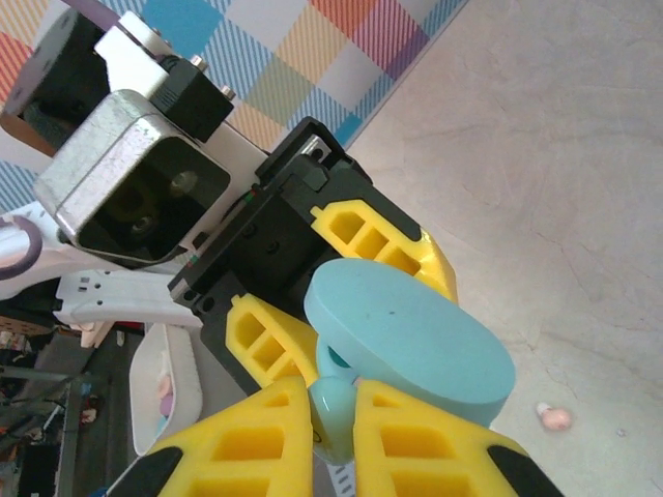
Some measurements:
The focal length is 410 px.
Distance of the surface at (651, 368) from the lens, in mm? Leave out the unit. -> 310
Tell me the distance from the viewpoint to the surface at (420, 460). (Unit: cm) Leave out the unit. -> 6.0
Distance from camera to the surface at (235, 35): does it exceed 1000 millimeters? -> no
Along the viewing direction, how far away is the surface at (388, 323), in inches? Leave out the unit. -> 4.0
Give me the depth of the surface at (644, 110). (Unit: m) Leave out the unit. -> 0.369
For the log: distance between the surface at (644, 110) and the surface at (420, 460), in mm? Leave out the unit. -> 445
